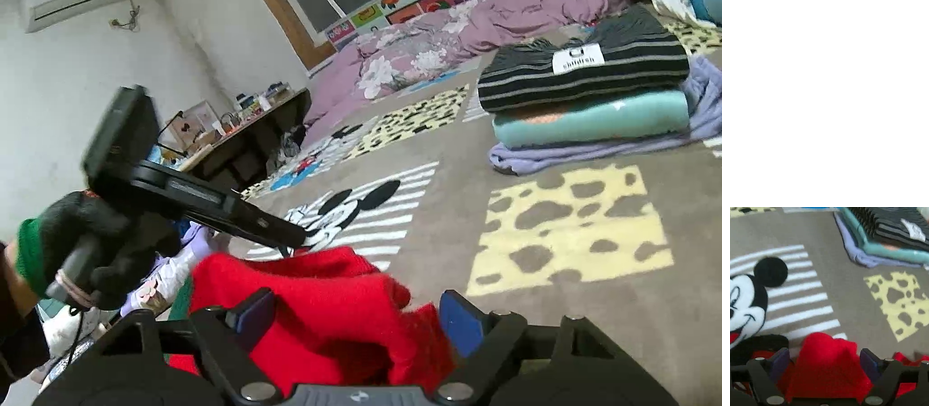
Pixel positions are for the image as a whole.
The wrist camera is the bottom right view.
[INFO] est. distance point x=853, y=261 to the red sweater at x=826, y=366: 8.4 in.
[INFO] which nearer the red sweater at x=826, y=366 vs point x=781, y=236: The red sweater at x=826, y=366.
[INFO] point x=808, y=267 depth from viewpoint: 10.8 in.
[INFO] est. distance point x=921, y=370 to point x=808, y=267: 9.3 in.
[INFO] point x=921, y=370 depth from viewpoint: 3.1 in.
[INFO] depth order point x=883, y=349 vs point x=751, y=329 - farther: Point x=883, y=349.
